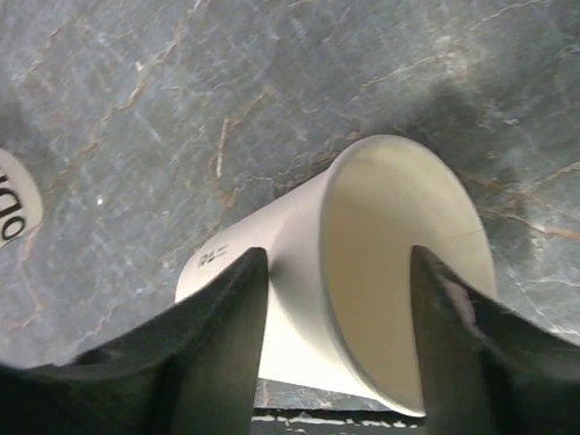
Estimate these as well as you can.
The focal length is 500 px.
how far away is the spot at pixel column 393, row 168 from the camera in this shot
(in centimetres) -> About 17.4 centimetres
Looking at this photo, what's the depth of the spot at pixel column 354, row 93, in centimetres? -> About 19.4 centimetres
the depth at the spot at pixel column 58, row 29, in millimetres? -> About 276 millimetres
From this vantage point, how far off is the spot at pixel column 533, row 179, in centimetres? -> About 16.9 centimetres
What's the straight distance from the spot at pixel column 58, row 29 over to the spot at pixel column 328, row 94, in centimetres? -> About 16.6 centimetres
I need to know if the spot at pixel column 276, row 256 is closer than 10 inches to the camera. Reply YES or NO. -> YES
